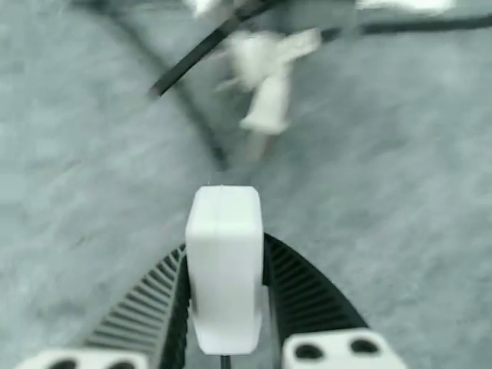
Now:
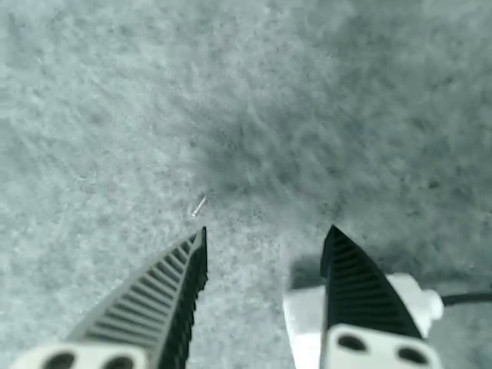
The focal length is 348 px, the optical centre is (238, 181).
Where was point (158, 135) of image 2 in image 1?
out of view
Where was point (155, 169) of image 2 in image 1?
out of view
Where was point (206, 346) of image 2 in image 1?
out of view
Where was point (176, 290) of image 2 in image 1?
on the gripper
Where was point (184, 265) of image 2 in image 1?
on the gripper
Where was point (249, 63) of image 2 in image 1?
out of view
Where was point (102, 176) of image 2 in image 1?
out of view
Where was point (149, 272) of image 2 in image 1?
on the gripper
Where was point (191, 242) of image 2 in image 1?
on the gripper
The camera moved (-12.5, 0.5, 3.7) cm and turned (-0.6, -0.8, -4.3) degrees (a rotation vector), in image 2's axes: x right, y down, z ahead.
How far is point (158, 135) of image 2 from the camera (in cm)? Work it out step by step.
Match in image 1: out of view, so can't triangulate
Depth ≈ 12.1 cm
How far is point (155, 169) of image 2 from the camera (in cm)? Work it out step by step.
Match in image 1: out of view, so can't triangulate
Depth ≈ 12.3 cm
